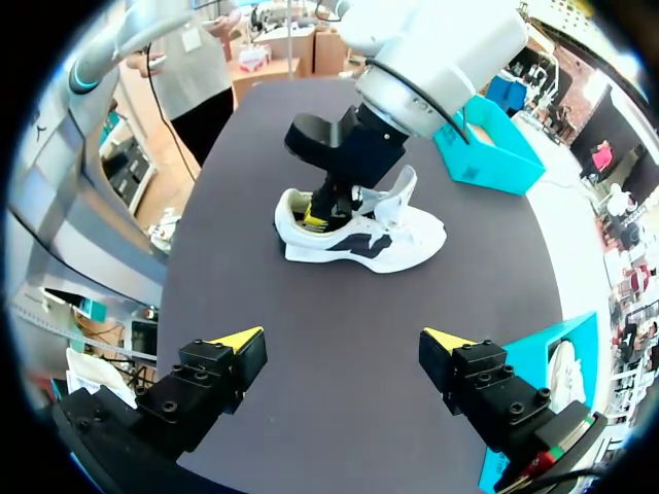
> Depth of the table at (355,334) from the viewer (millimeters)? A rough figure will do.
325 millimeters
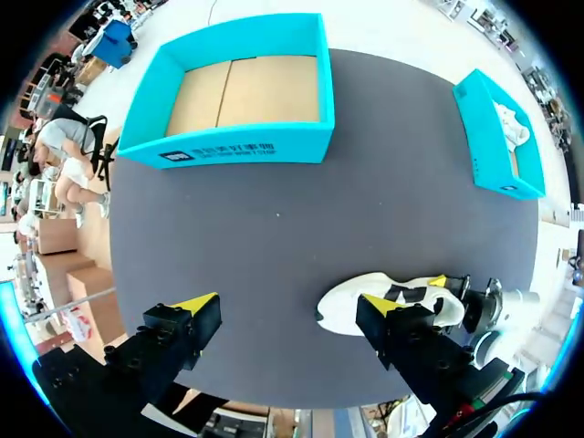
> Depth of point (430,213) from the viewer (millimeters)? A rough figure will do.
327 millimeters
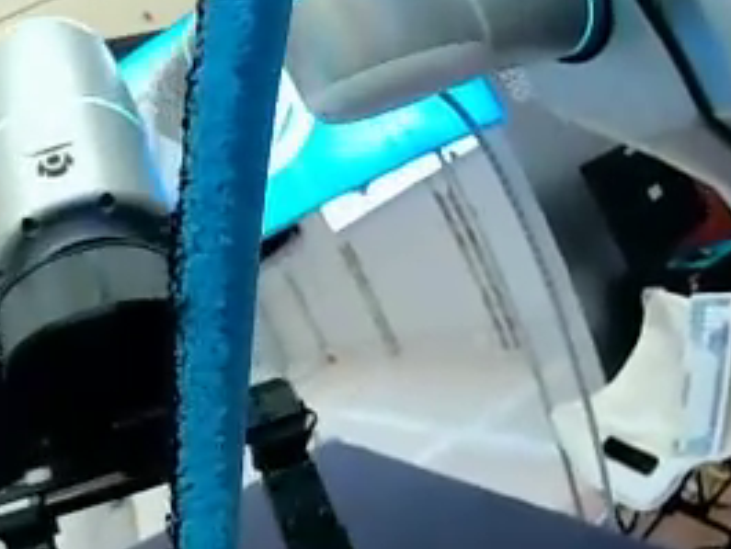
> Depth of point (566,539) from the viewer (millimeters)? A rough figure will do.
455 millimeters
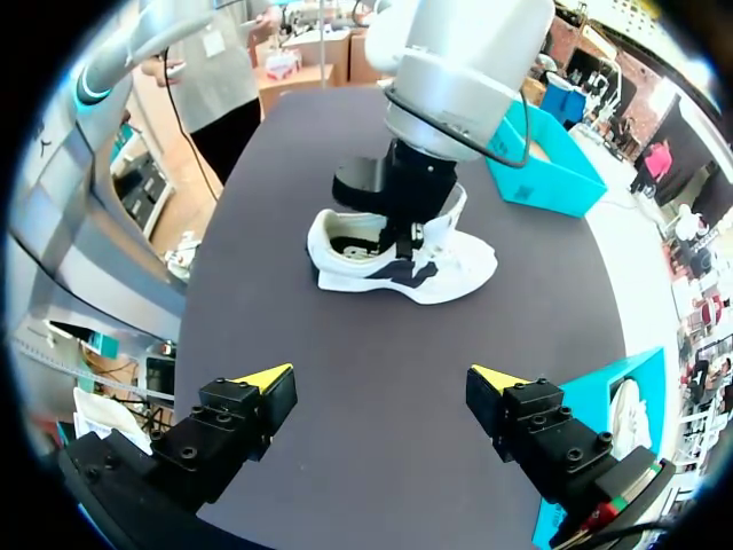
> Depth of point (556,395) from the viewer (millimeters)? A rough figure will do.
63 millimeters
